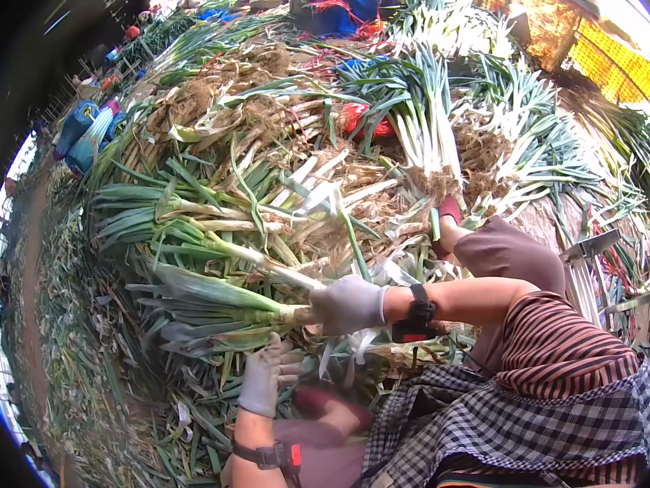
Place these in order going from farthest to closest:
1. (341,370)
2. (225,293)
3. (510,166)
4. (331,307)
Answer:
1. (510,166)
2. (341,370)
3. (225,293)
4. (331,307)

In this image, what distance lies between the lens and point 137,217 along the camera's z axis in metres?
0.632

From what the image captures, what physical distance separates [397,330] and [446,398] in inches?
8.14

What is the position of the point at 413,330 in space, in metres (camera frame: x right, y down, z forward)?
(0.135, 0.135, 0.353)

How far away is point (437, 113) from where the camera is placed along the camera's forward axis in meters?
0.834

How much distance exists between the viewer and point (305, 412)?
69.8cm

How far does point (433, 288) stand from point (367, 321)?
0.363 feet

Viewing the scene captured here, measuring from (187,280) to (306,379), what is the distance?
497mm

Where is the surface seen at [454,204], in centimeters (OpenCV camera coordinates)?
(46.2, -14.3, 80.3)

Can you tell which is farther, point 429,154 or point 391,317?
point 429,154

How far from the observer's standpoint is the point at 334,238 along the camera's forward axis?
730mm

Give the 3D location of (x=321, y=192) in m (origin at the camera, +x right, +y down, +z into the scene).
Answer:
(-0.009, -0.148, 0.715)

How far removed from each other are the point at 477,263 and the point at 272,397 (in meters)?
0.518

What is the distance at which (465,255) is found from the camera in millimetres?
572

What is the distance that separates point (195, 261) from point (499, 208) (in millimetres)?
1069

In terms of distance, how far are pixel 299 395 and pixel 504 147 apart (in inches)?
45.75

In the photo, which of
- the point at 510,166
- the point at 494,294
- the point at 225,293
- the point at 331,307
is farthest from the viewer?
the point at 510,166

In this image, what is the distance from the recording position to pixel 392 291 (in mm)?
366

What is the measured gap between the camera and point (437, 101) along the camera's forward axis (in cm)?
84.9

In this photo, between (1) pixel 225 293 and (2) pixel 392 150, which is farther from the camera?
(2) pixel 392 150

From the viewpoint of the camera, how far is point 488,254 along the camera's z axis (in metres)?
0.471

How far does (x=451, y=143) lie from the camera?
32.55 inches

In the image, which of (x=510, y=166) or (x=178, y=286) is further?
(x=510, y=166)
